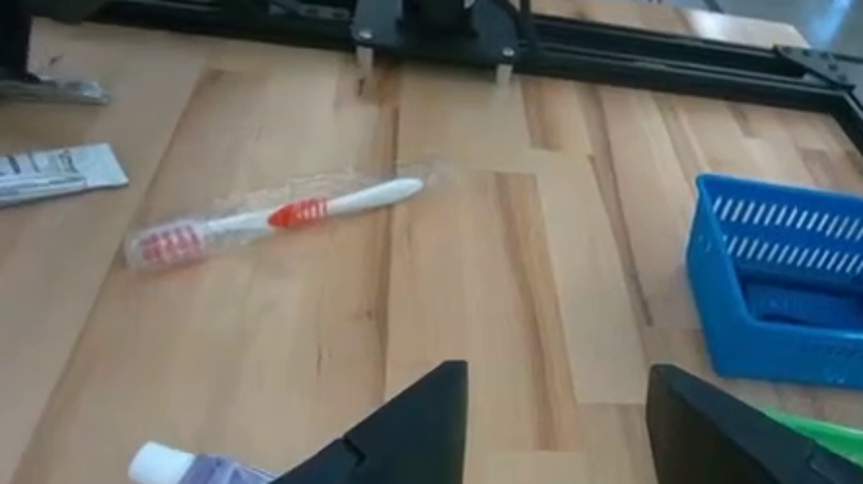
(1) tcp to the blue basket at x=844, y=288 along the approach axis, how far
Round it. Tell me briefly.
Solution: Looks like 0.27 m.
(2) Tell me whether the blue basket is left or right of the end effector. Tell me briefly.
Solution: Right, judging by the image.
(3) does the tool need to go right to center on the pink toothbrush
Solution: no
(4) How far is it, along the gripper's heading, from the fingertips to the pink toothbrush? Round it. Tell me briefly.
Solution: Approximately 0.24 m.
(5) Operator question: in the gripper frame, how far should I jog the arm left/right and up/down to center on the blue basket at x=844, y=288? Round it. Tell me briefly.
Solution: Go 0.20 m to the right and 0.09 m down.
